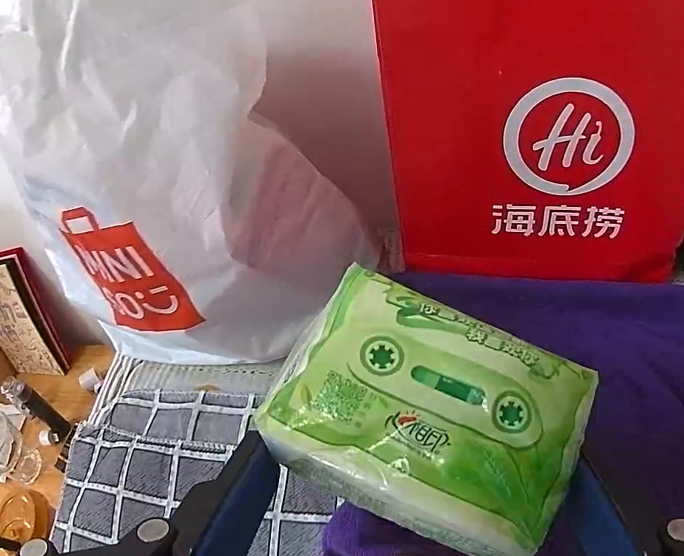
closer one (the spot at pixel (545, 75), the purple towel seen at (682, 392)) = the spot at pixel (545, 75)
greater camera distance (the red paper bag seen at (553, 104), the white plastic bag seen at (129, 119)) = the red paper bag
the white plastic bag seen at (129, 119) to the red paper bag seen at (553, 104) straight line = 22.9 cm
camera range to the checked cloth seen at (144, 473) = 29.5 cm
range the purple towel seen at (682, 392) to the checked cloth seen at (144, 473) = 41.1 cm
